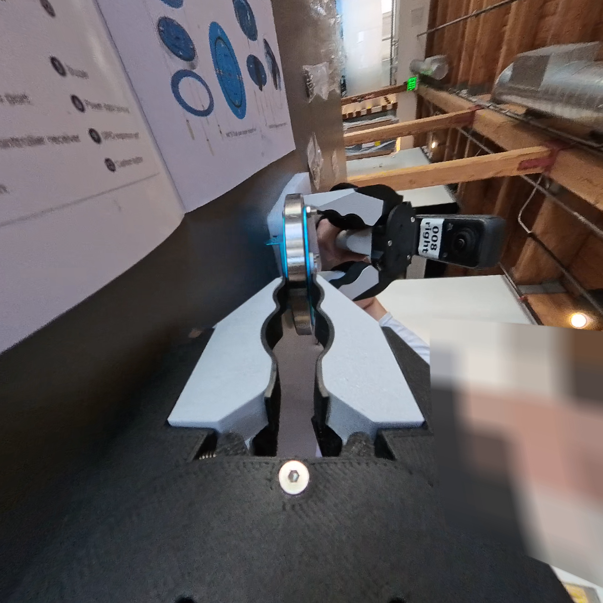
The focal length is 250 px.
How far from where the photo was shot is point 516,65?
2535 millimetres

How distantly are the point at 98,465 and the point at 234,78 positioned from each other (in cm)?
18.6

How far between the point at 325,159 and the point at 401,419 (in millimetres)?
511

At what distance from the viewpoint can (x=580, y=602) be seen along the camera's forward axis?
1221mm

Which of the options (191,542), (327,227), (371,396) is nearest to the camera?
(191,542)

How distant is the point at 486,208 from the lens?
4576 millimetres

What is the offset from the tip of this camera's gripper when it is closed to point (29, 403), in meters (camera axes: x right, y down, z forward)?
(-0.058, 0.036, -0.099)

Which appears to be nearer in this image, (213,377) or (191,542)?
(191,542)

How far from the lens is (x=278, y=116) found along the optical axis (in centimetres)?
21.9

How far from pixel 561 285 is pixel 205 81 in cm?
426.7

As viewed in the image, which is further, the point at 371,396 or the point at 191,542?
the point at 371,396

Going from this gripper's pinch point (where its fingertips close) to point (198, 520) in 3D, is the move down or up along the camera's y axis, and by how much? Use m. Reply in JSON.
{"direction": "down", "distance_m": 0.053}

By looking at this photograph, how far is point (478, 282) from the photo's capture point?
11.377ft

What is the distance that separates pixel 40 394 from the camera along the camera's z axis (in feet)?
0.183

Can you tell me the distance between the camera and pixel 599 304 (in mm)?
2083

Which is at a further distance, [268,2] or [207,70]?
[268,2]

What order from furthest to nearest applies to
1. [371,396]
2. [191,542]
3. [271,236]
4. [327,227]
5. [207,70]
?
1. [327,227]
2. [271,236]
3. [207,70]
4. [371,396]
5. [191,542]

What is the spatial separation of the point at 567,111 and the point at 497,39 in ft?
12.429

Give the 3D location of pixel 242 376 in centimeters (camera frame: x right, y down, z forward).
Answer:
(-1.8, 2.3, 7.6)

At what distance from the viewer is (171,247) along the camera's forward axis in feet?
0.312

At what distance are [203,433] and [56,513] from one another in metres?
0.036

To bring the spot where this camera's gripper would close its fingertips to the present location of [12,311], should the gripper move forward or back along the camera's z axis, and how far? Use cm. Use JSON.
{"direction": "back", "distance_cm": 11.1}

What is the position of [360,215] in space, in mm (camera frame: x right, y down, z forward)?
(52, -76, 225)

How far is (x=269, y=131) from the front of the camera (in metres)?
0.198

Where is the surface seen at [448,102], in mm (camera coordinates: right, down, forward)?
(2858, -3872, 4924)

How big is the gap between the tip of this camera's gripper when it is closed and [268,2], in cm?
23.3

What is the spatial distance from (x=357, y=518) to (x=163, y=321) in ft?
0.265
